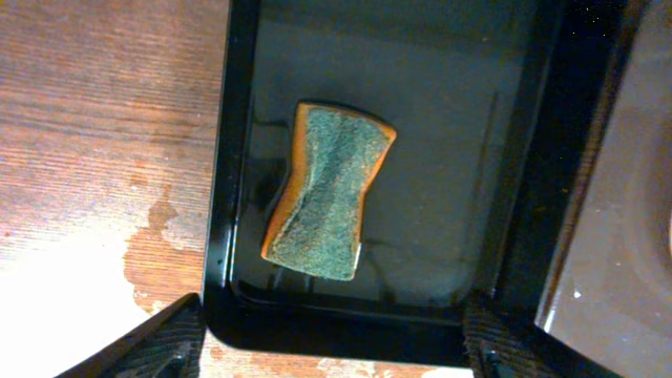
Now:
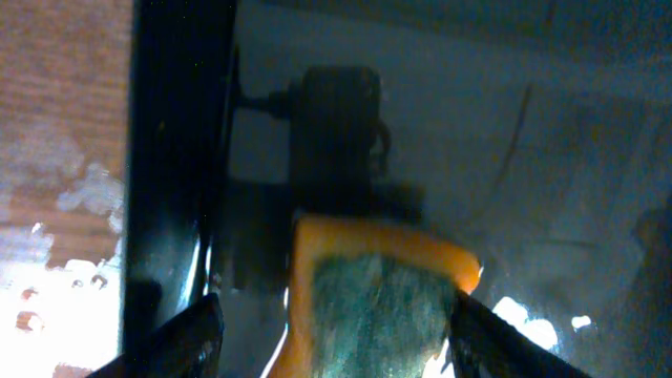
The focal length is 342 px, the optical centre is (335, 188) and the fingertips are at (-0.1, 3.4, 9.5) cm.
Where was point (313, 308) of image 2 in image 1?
[305, 135]
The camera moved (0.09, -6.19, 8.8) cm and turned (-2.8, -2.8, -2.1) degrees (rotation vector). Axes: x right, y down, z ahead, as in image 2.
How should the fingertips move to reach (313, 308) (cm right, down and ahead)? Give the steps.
Match in image 1: (305, 135)
Lens distortion: small
Without the rotation = (305, 135) rotated by (2.8, 2.8, 2.1) degrees = (324, 117)
Shift in y = 117 - 308 = -191 px
Pixels from centre = 117 - 188 = -71 px
Depth = (focal length * move down - pixels from centre * move ahead) / shift = (342 * (-6.19) - (-71) * 8.8) / (-191) = (-2116.98 - (-624.8)) / (-191) = -1492.18 / (-191) = 7.8 cm
Right of the camera = (x - centre x) * depth / focal length = (313 - 335) * 7.8 / 342 = -0.5 cm
Down from the camera = (y - centre y) * depth / focal length = (308 - 188) * 7.8 / 342 = 2.7 cm
From the fingertips = (right, down, depth) - fingertips = (-0.5, 2.7, 7.8) - (-0.1, 3.4, 9.5) = (-0.4, -0.7, -1.7) cm
Would closing now pinch that exact spot? maybe
